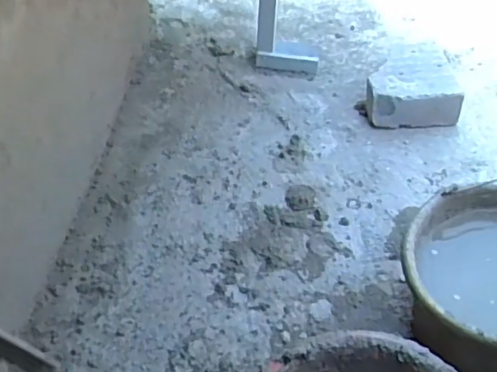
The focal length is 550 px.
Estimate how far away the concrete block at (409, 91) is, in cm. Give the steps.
Opposite edges: (366, 90), (464, 90)
Real size ≈ 19.1 cm
Size in pixels = 464 - 366 = 98 px
Distance from the camera = focal length × real size / size in pixels = 550 × 19.1 / 98 = 107.2 cm
